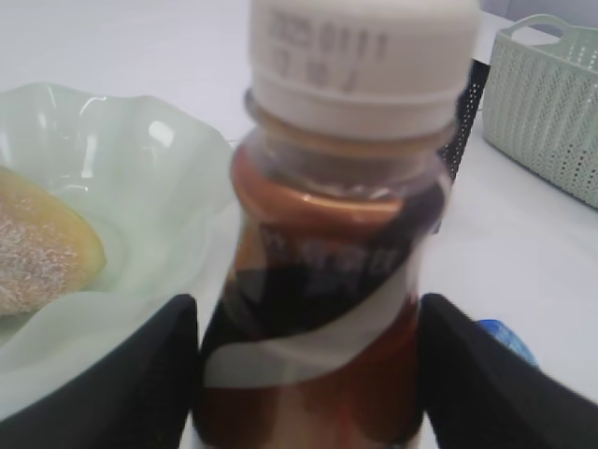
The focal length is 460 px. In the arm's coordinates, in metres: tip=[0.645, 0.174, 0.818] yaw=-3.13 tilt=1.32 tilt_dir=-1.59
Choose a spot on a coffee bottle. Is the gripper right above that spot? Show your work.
Coffee bottle: at (297, 325)
Going straight down, the gripper lands: below the image
Offset right in the image ~ -0.006 m
Offset up in the image ~ -0.022 m (measured parallel to the ground, though from here the point appears above the landing spot)
Image right, in the arm's axes = (cos(yaw), sin(yaw)) = (cos(-3.13), sin(-3.13)) = (-1.000, -0.012)
Image up, in the arm's axes = (-sin(yaw), cos(yaw)) = (0.012, -1.000)
Move = offset right * image right + offset up * image up = -0.006 * (-1.000, -0.012) + (-0.022) * (0.012, -1.000) = (0.006, 0.022) m
Goal = tip + move = (0.645, 0.174) + (0.006, 0.022) = (0.651, 0.196) m
Length of the move = sqrt(0.006**2 + 0.022**2) = 0.023 m
Lined up (within 0.02 m)? 0.023 >= 0.02, so no
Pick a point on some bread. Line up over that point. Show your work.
Bread: at (52, 256)
Going straight down, the gripper lands: below the image
Offset right in the image ~ -0.098 m
Offset up in the image ~ 0.061 m
Image right, in the arm's axes = (cos(yaw), sin(yaw)) = (cos(-3.13), sin(-3.13)) = (-1.000, -0.012)
Image up, in the arm's axes = (-sin(yaw), cos(yaw)) = (0.012, -1.000)
Move = offset right * image right + offset up * image up = -0.098 * (-1.000, -0.012) + 0.061 * (0.012, -1.000) = (0.099, -0.060) m
Goal = tip + move = (0.645, 0.174) + (0.099, -0.060) = (0.744, 0.114) m
Length of the move = sqrt(0.099**2 + (-0.060)**2) = 0.116 m
Already lined up (within 0.02 m)? 0.116 >= 0.02, so no
